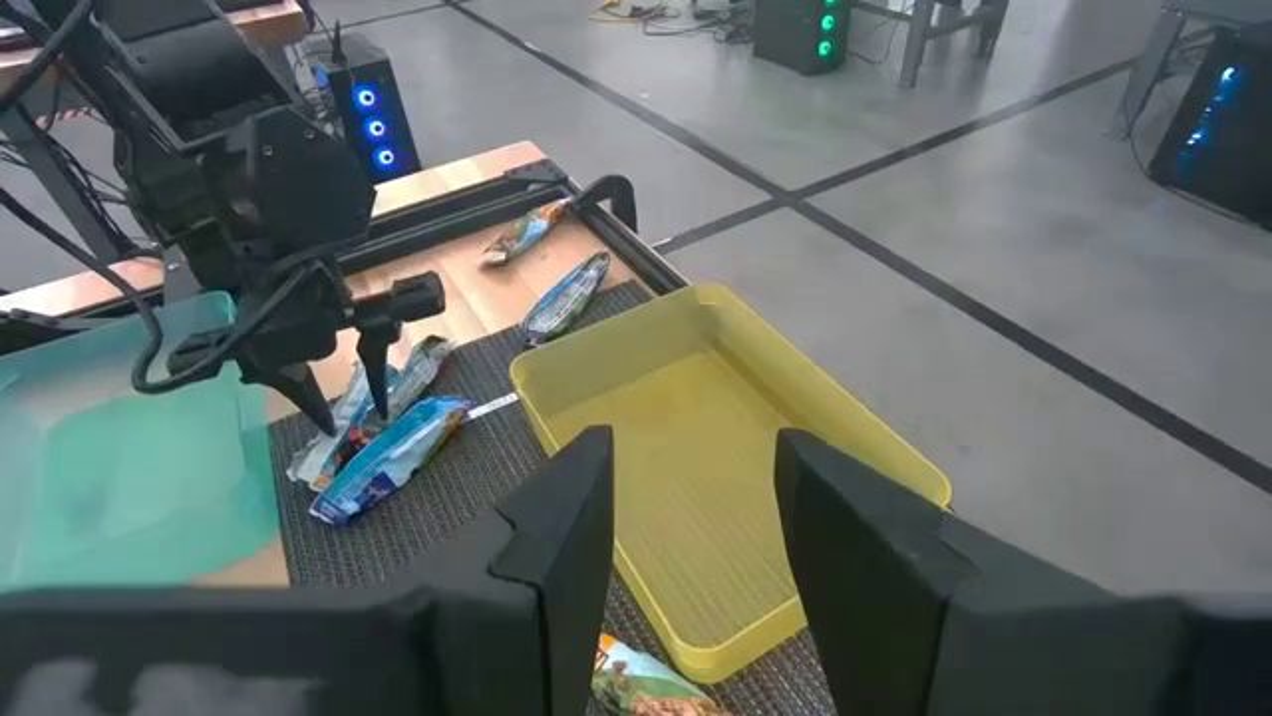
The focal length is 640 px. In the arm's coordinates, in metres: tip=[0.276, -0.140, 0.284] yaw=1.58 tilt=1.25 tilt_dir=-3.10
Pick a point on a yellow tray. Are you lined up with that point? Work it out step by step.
Yellow tray: at (682, 370)
Where the gripper would land if lowered vertically: below the picture
Gap right in the picture ~ 0.006 m
Gap up in the picture ~ 0.336 m
Picture right, in the arm's axes = (cos(yaw), sin(yaw)) = (cos(1.58), sin(1.58)) = (-0.009, 1.000)
Picture up, in the arm's axes = (-sin(yaw), cos(yaw)) = (-1.000, -0.009)
Move = gap right * picture right + gap up * picture up = 0.006 * (-0.009, 1.000) + 0.336 * (-1.000, -0.009) = (-0.336, 0.003) m
Goal = tip + move = (0.276, -0.140) + (-0.336, 0.003) = (-0.060, -0.137) m
Distance to move = sqrt((-0.336)**2 + 0.003**2) = 0.336 m
Lined up (within 0.02 m)? 0.336 >= 0.02, so no
